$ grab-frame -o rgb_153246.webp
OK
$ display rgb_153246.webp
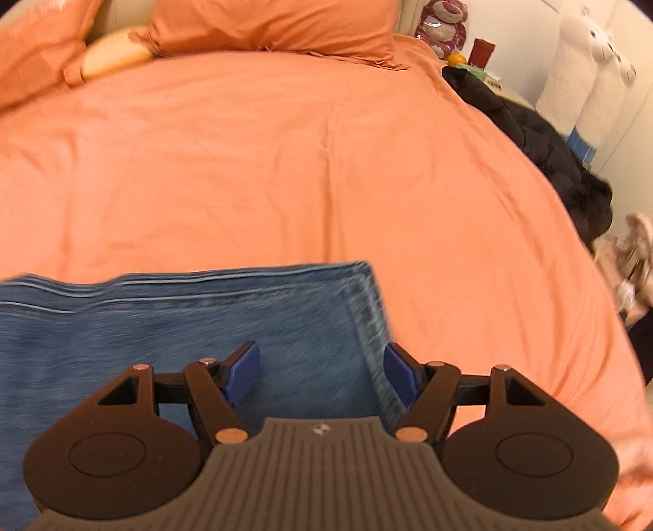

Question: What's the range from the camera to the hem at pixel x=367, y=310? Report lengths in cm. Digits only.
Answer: 23.0

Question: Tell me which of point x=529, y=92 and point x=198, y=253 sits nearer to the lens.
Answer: point x=198, y=253

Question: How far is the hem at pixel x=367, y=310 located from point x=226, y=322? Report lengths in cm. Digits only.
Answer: 10.7

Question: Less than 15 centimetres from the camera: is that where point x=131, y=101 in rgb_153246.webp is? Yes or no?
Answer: no

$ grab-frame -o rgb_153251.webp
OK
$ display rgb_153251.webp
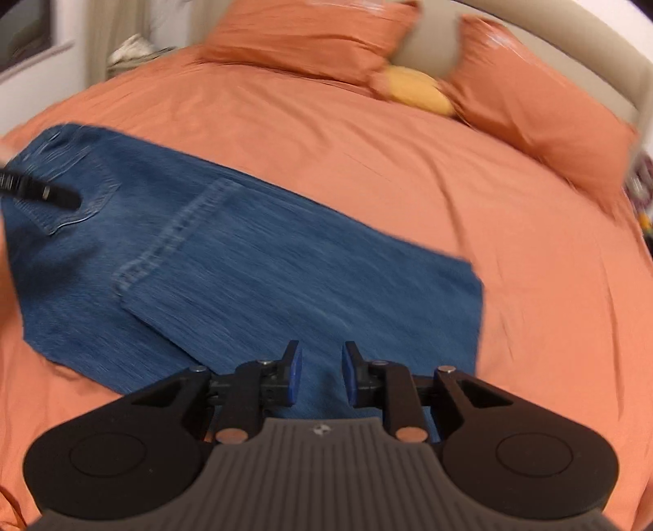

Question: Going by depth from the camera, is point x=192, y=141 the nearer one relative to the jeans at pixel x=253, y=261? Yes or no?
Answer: no

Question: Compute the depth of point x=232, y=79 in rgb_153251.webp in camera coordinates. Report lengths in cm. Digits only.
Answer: 66.7

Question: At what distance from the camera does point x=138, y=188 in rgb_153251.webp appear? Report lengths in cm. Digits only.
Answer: 28.4

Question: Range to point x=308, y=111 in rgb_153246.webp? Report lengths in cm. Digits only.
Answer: 38.8

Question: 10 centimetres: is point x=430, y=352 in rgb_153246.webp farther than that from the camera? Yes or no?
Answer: yes

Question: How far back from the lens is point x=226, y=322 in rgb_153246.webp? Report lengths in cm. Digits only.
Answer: 21.3

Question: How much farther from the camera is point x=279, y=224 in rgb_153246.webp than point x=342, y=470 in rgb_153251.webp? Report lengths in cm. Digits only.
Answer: 21.8

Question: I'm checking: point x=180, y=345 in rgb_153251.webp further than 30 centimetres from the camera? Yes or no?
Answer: no

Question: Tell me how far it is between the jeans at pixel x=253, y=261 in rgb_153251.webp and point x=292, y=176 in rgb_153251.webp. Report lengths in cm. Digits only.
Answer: 17.2

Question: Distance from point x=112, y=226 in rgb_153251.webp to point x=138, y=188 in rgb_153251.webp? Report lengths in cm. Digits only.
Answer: 5.7

